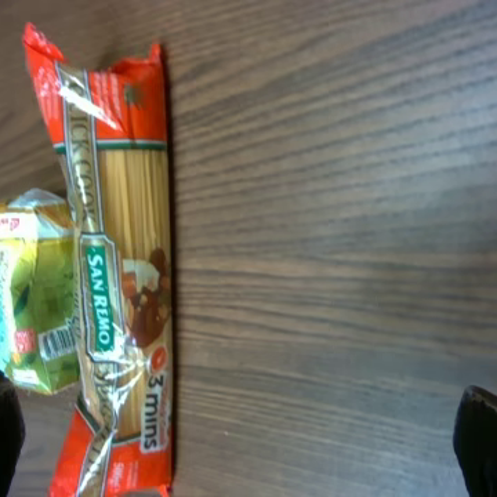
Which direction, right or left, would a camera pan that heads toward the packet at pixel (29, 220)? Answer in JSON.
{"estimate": "left"}

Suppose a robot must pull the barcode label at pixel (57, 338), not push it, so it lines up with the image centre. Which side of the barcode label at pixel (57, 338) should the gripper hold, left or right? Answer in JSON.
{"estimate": "right"}

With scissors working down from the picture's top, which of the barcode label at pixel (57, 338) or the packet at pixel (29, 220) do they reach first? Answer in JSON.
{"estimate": "the packet"}

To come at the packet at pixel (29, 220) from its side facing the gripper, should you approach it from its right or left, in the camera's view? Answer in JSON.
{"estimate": "right"}

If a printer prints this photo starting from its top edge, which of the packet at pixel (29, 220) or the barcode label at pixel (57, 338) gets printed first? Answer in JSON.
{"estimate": "the packet"}

